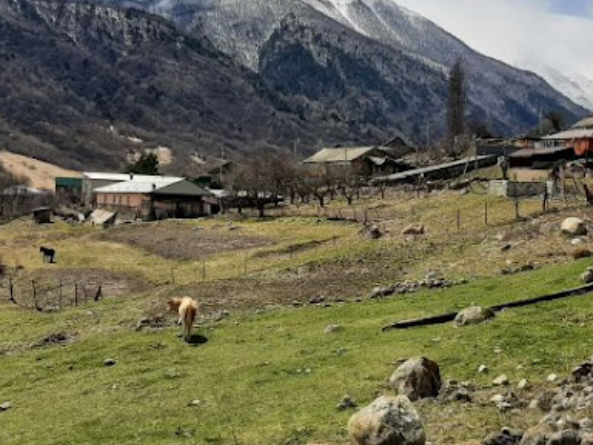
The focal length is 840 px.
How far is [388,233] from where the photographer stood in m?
70.6

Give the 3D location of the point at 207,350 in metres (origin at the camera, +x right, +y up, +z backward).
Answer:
(-3.52, -5.02, -33.55)

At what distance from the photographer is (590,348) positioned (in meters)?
23.1

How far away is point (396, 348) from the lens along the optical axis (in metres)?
27.9

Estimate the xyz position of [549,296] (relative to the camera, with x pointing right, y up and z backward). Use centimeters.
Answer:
(944, -275, -3156)

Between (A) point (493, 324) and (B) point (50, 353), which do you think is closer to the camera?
(A) point (493, 324)

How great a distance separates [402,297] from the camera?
39.8 m

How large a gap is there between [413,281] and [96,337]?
53.9 feet

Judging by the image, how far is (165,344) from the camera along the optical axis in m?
35.9

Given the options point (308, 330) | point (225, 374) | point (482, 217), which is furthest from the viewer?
point (482, 217)

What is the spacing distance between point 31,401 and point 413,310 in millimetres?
15326

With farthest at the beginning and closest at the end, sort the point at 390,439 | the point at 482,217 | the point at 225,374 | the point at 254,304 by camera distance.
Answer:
the point at 482,217
the point at 254,304
the point at 225,374
the point at 390,439

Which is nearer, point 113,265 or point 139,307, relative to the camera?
point 139,307

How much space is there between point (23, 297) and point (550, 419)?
52446 mm

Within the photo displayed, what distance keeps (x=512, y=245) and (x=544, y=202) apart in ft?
56.6

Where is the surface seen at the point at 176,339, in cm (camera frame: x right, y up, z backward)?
(-518, -503, -3666)

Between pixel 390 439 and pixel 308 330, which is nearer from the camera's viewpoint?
pixel 390 439

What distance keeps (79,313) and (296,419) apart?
3109 centimetres

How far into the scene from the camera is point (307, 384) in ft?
83.2

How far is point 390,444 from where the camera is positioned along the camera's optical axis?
16.9 metres

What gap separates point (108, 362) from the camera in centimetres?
3338

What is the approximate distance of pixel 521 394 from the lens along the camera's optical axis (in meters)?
20.6

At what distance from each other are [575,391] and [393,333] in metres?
12.4
